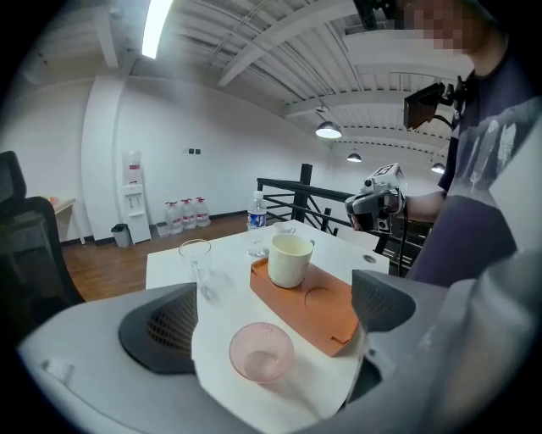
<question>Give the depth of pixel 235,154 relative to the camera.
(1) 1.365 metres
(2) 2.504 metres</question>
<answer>2</answer>
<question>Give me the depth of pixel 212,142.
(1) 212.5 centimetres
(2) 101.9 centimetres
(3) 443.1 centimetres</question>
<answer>1</answer>
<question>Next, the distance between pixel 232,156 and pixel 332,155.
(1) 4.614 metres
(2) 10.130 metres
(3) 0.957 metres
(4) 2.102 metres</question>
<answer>1</answer>
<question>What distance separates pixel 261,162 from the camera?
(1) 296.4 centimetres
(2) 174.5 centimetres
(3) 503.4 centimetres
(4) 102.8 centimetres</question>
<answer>1</answer>
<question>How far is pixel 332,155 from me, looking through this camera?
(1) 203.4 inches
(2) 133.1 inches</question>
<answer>1</answer>
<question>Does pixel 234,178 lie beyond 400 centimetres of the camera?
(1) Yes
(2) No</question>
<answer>2</answer>
